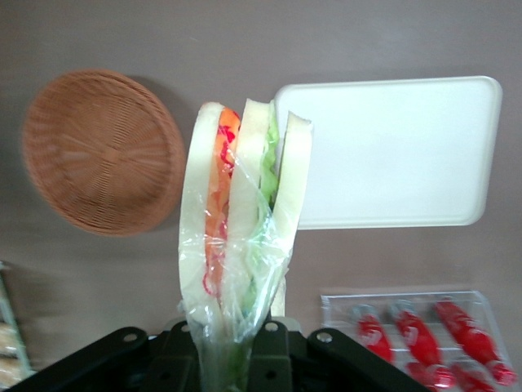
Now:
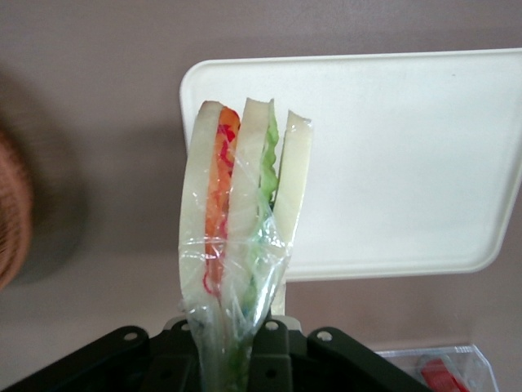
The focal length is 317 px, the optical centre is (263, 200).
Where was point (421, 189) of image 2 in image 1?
[424, 165]
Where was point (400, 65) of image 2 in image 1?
[404, 87]
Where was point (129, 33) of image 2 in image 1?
[247, 72]
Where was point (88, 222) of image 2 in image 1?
hidden
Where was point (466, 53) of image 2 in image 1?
[444, 79]
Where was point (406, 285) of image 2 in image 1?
[419, 237]
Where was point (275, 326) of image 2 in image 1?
on the gripper
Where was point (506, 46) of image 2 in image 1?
[468, 75]
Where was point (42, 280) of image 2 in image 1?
[171, 228]
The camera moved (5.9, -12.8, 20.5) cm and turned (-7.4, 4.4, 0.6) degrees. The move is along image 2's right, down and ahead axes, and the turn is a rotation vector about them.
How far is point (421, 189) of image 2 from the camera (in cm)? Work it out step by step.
Same point in image 1: (424, 165)
Lens distortion: small
Without the rotation = (424, 165) rotated by (7.4, -4.4, -0.6) degrees = (397, 123)
Disparity in y = 123 - 189 = -66 px
Pixels from centre = 123 - 200 = -77 px
Depth = (focal length * move down - pixels from centre * move ahead) / disparity = (317 * (-12.8) - (-77) * 20.5) / (-66) = (-4057.6 - (-1578.5)) / (-66) = -2479.1 / (-66) = 37.6 cm
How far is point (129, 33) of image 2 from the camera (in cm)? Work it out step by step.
Same point in image 1: (247, 72)
Lens distortion: small
Without the rotation = (247, 72) rotated by (7.4, -4.4, -0.6) degrees = (219, 21)
Disparity in x = 219 - 129 = 90 px
Pixels from centre = 219 - 263 = -44 px
Depth = (focal length * move right - pixels from centre * move ahead) / disparity = (317 * 5.9 - (-44) * 20.5) / 90 = (1870.3 - (-902)) / 90 = 2772.3 / 90 = 30.8 cm
